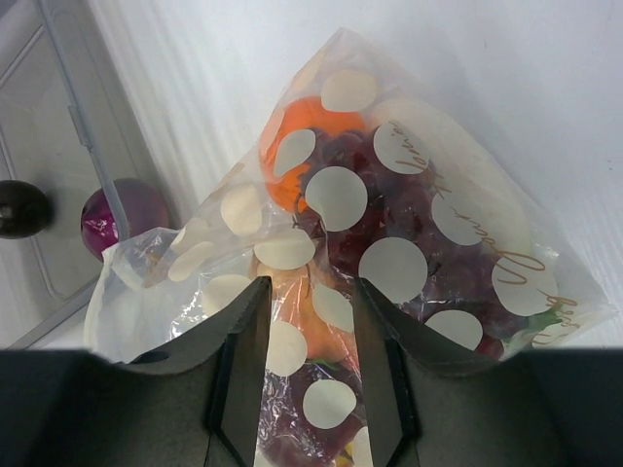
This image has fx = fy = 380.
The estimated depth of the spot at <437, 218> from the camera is 172 millimetres.
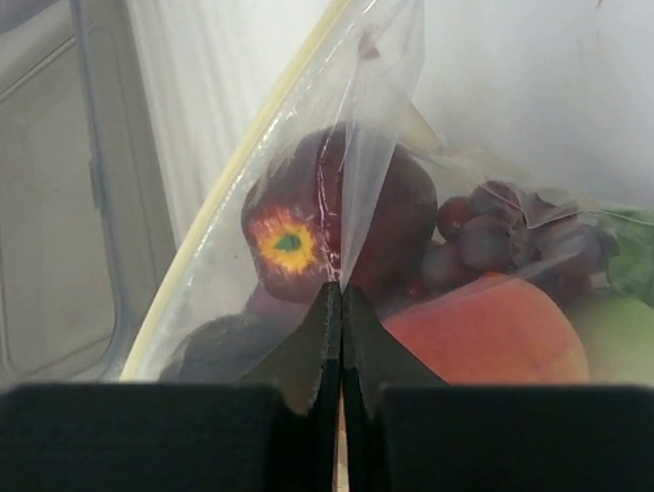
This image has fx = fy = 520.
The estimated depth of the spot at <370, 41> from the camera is 160 millimetres.
